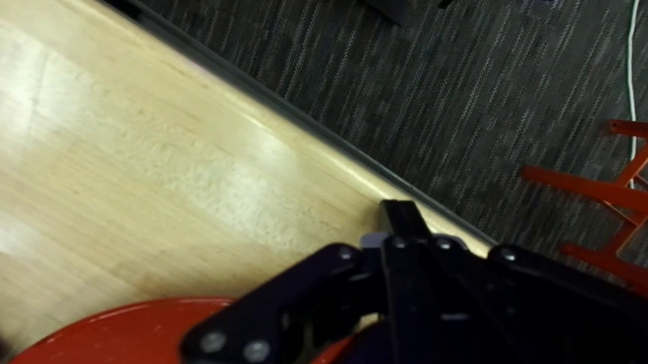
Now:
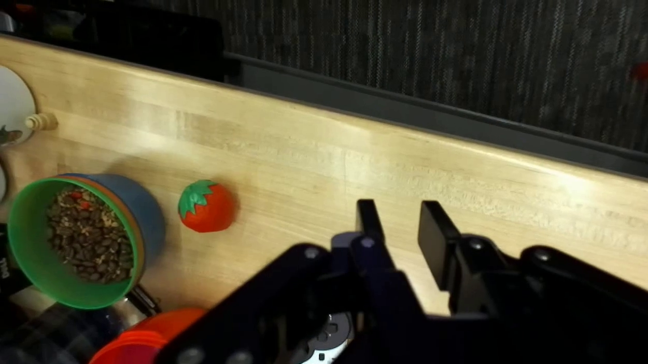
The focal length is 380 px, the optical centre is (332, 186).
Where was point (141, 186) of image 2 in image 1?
out of view
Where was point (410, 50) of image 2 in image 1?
[330, 73]
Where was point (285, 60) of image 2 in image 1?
[194, 31]
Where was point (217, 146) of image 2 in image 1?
out of view
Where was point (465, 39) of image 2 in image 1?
[386, 84]
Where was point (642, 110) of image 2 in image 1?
[518, 209]
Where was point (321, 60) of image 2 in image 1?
[233, 47]
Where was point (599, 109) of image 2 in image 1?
[484, 196]
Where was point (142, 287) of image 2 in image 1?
out of view
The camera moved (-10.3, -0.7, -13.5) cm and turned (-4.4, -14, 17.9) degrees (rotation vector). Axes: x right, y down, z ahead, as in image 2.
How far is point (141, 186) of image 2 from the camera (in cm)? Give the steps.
Match in image 1: out of view, so can't triangulate
Estimated depth ~ 36.0 cm
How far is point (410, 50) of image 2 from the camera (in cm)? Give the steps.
Match in image 1: (330, 73)
Lens distortion: small
Without the rotation = (330, 73) rotated by (4.4, 14, -17.9) degrees = (383, 30)
Disparity in x = 383 - 410 = -27 px
Pixels from centre = 383 - 332 = 51 px
Depth = (focal length * move right - pixels from centre * move ahead) / disparity = (380 * (-10.3) - 51 * (-13.5)) / (-27) = (-3914 - (-688.5)) / (-27) = -3225.5 / (-27) = 119.5 cm
